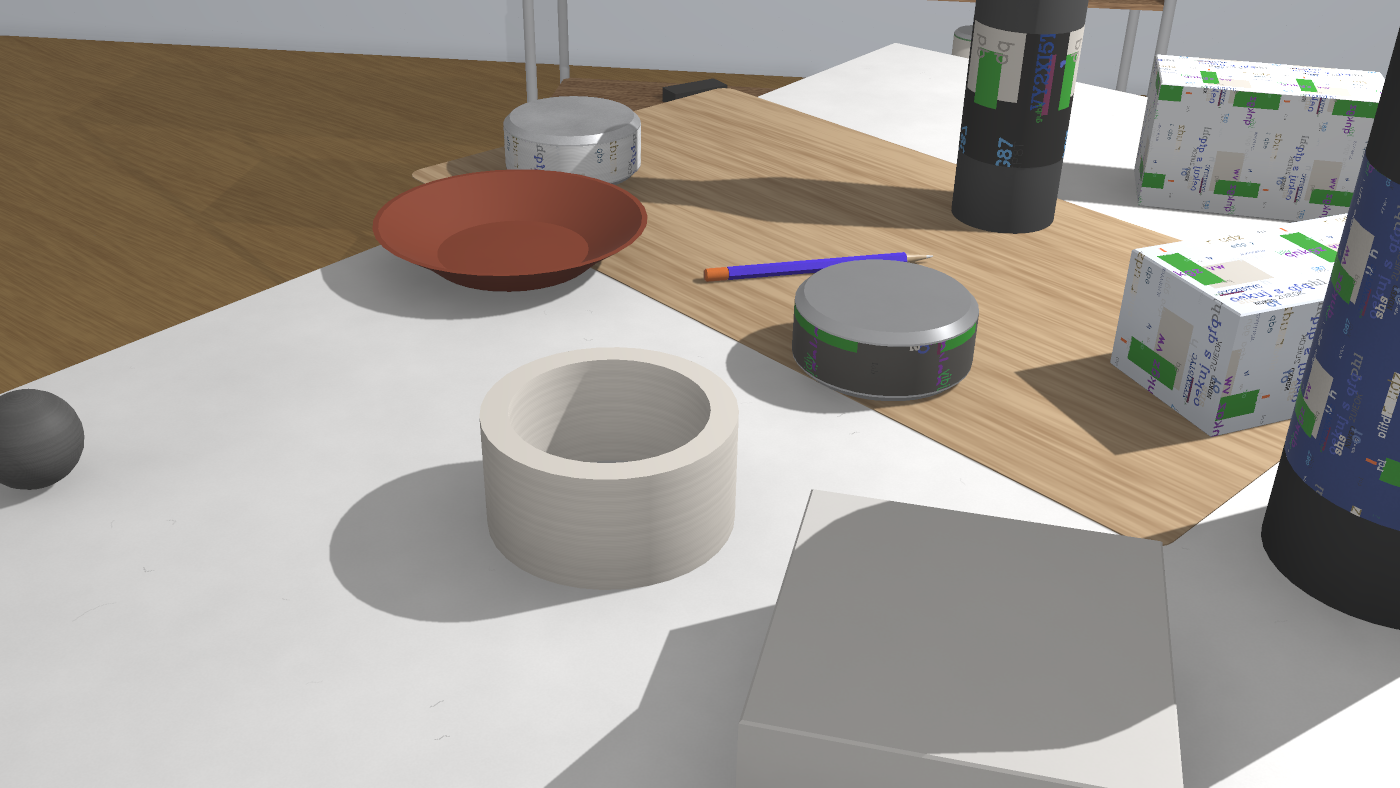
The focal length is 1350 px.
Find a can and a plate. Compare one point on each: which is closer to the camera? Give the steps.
Can: at (884, 329), depth ~ 59.5 cm
Plate: at (510, 227), depth ~ 76.3 cm
Compare the depths: 59.5 < 76.3
Closer to the camera: can
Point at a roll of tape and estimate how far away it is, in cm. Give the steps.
Position in the image: (610, 502)
Edges: (483, 468), (736, 468)
Span in pixels = 736 - 483 = 253 px
Physical span ~ 9.2 cm
Distance from the camera = focal length * physical span / span in pixels = 1350 * 9.2 / 253 = 49.1 cm
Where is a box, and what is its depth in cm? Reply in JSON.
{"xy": [1227, 321], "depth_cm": 56.5}
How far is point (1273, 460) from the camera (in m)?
0.57
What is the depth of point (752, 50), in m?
4.11
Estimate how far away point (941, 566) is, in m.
0.43
